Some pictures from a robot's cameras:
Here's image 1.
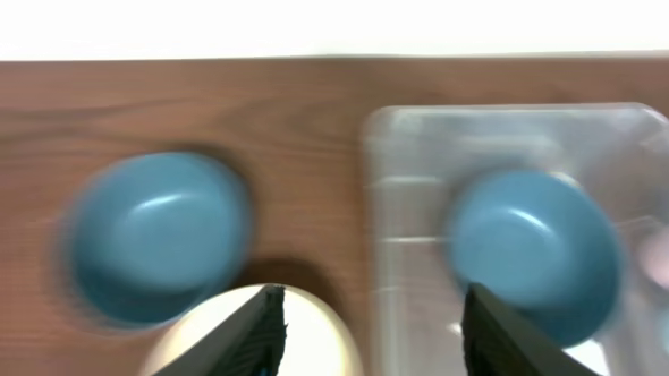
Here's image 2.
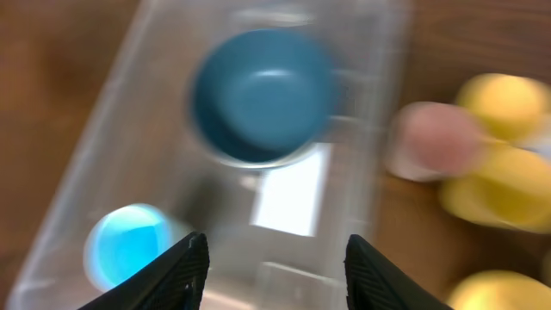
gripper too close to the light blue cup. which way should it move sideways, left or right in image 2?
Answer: right
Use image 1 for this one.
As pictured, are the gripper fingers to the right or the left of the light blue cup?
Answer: left
